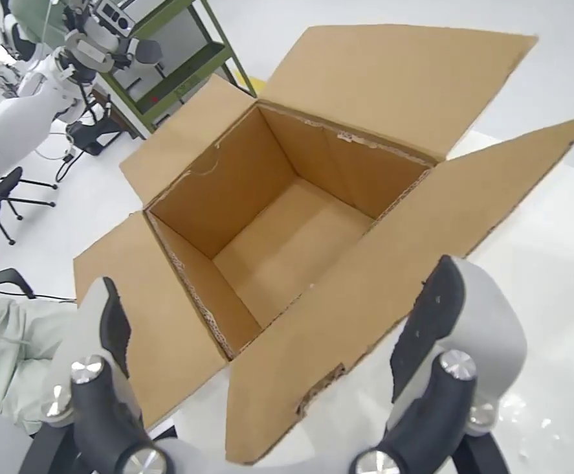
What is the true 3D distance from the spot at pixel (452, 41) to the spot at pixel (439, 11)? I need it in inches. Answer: 86 in.
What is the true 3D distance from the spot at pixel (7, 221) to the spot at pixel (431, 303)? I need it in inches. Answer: 159 in.
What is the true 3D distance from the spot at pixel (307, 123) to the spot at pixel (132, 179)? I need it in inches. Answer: 11 in.
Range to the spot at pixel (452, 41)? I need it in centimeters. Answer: 28 cm.
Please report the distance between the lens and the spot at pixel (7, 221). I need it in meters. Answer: 2.93 m.
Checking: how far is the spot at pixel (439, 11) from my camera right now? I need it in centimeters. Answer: 193 cm.
